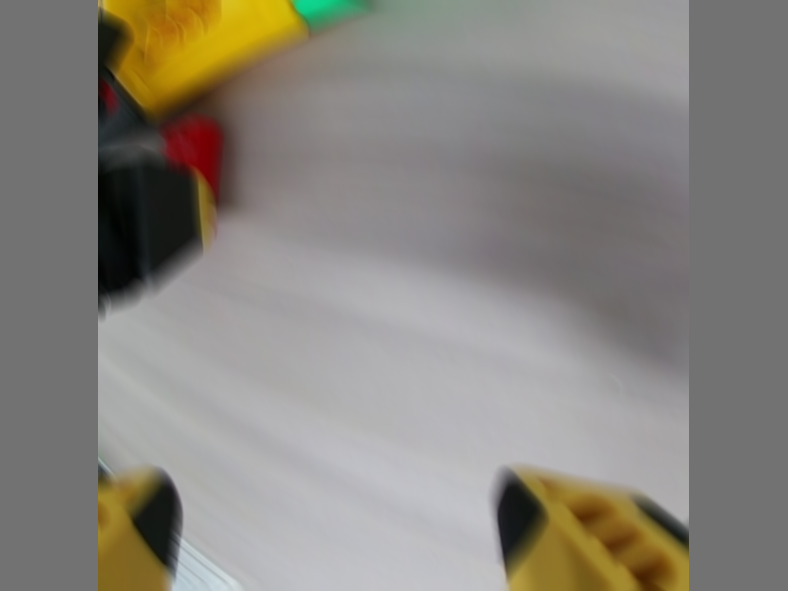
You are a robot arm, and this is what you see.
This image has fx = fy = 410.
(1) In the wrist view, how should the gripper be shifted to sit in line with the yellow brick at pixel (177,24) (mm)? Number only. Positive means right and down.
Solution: -107, -150
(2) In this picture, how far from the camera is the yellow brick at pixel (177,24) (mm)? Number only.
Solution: 194
